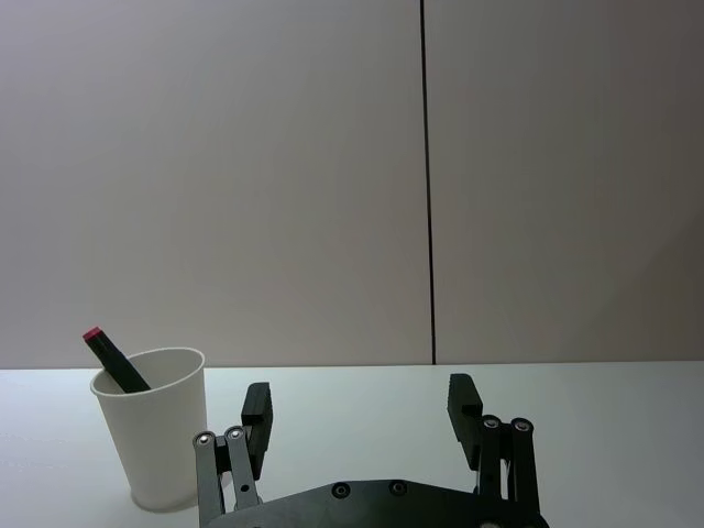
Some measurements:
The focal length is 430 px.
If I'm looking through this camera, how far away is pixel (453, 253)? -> 53.6 centimeters
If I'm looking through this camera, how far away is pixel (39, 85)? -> 53.0 centimeters
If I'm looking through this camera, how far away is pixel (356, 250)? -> 55.0 centimeters
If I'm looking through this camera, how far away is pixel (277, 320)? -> 58.8 centimeters
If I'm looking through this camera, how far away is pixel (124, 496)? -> 37.8 centimeters
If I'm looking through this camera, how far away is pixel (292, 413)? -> 48.7 centimeters
